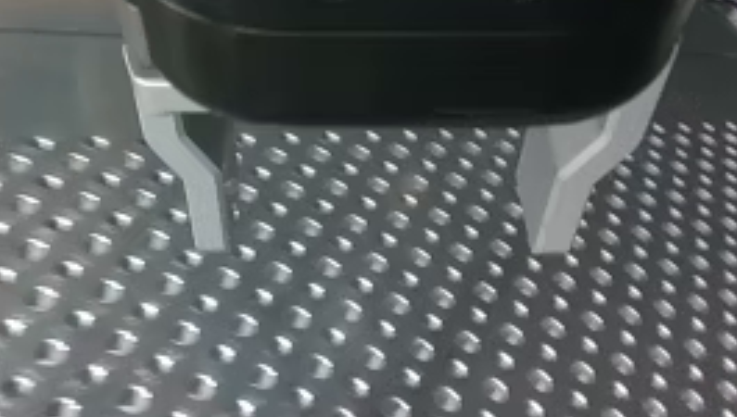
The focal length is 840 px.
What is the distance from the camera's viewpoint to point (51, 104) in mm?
317

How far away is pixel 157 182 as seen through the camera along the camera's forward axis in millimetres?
310

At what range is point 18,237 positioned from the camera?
0.268 meters

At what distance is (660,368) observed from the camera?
32.9 cm

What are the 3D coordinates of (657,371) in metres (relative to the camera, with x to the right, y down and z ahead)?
(0.108, 0.061, 0.327)

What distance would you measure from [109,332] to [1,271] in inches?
1.57

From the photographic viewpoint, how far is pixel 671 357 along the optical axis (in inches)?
13.22

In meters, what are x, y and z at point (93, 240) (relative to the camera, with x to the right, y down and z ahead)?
(-0.092, 0.011, 0.279)

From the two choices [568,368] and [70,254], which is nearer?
[70,254]

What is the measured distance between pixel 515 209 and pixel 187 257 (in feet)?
0.496

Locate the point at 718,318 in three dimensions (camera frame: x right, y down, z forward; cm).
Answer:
(14.5, 4.5, 36.3)

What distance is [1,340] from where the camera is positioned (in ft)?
0.789

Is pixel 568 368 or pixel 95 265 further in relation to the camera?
pixel 568 368

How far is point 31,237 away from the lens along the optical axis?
0.270m

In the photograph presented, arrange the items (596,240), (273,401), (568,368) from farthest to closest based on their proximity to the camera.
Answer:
(596,240) → (568,368) → (273,401)

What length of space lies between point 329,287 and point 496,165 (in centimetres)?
12.6

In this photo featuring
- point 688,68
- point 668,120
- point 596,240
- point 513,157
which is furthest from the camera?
point 688,68

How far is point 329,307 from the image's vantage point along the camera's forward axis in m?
0.292

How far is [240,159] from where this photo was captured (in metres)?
0.331

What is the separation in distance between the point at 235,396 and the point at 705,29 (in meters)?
0.463

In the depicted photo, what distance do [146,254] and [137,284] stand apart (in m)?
0.014

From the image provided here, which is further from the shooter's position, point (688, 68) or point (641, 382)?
point (688, 68)

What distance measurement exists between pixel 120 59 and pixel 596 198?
0.221 m
